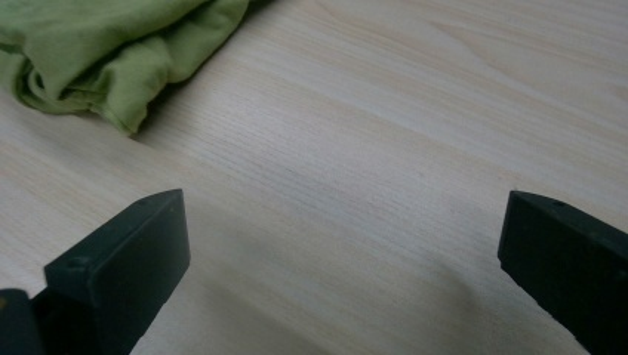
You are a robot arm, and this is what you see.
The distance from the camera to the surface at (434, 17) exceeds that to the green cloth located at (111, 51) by 5.3 cm.
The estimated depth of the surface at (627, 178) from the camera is 12.3 cm.
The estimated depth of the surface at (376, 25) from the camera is 16.2 cm.
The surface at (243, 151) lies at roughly 12.6 cm from the camera.
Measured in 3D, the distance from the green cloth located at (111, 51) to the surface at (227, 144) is 5.1 cm.
